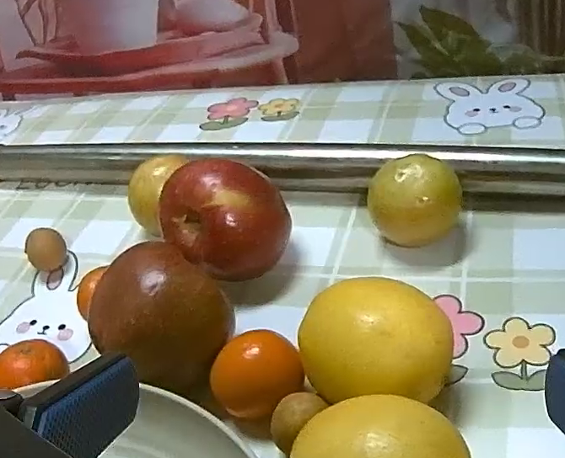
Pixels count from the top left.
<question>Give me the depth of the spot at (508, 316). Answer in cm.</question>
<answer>Somewhere near 28.7 cm.</answer>
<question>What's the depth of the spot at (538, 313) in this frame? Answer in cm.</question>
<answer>The spot at (538, 313) sits about 28.3 cm away.</answer>
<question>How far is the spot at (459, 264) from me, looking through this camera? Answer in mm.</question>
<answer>322 mm, roughly.</answer>
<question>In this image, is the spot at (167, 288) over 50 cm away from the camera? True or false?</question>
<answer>False</answer>
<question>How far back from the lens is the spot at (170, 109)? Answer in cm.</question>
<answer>Around 54.0 cm.</answer>
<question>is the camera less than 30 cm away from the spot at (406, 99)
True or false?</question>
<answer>False</answer>
